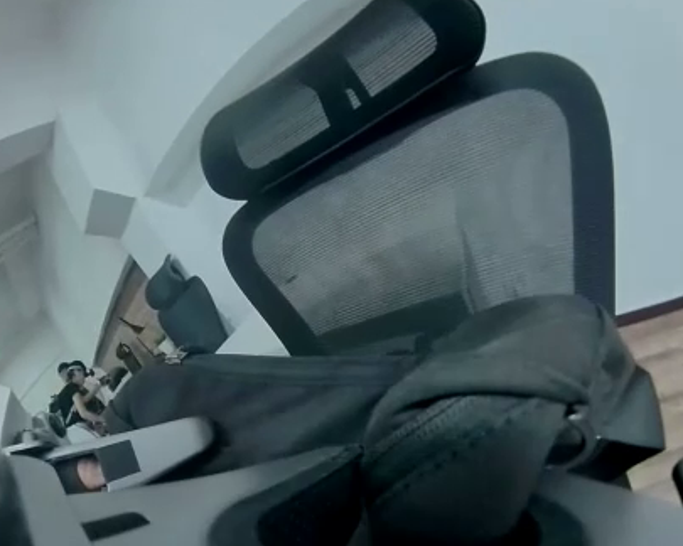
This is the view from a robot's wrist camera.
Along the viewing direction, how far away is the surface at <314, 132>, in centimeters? ~29.6 cm
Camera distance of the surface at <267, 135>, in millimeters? ~318 mm
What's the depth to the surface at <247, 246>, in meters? ~0.401 m
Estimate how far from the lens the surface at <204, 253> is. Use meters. ~1.153 m
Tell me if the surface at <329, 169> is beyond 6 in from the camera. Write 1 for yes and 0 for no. 1
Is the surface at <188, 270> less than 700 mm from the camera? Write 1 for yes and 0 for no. 0
